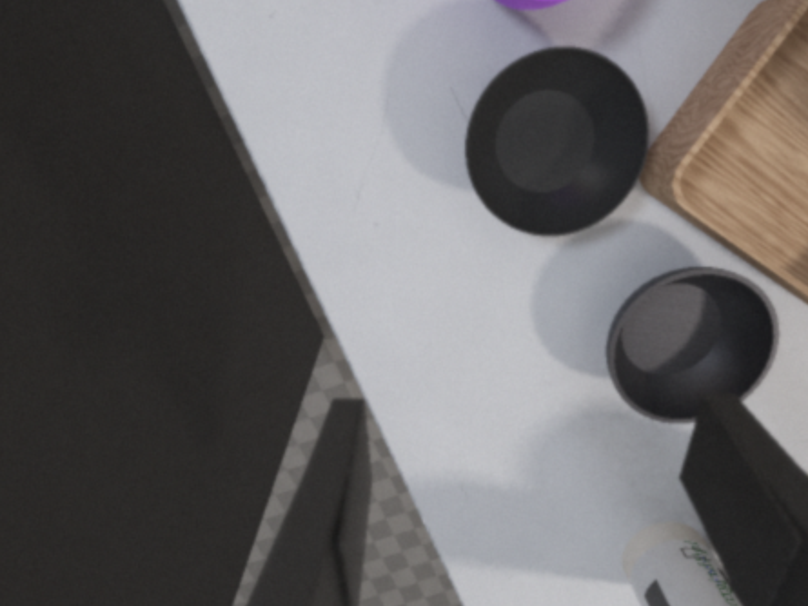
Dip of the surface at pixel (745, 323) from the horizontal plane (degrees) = 57
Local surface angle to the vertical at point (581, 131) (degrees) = 90
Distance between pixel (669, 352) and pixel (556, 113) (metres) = 0.147
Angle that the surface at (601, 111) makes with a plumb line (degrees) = 46
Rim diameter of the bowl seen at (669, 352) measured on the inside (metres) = 0.081
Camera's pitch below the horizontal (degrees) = 70
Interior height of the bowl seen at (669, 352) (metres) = 0.025
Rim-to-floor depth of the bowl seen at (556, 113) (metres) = 0.023
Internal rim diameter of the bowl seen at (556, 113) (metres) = 0.080
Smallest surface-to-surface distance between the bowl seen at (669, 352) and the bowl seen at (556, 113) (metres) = 0.042
